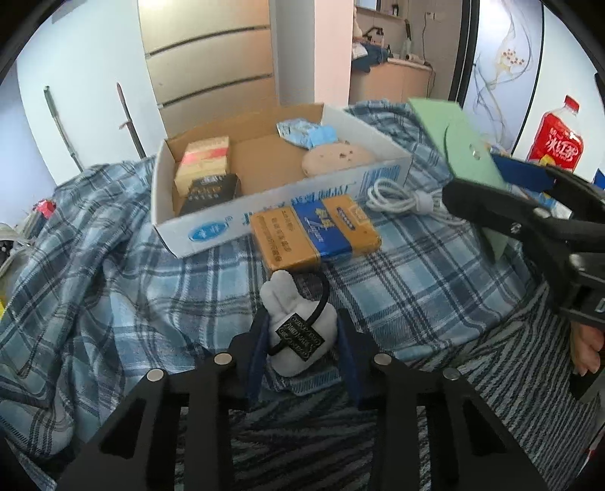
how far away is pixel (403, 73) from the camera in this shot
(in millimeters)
about 1078 mm
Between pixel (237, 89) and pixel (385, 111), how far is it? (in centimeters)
about 78.0 cm
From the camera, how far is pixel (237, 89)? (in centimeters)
about 77.4 cm
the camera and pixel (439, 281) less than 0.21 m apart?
yes
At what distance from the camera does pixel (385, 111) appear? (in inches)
about 12.0 in
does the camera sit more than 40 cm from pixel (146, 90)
yes
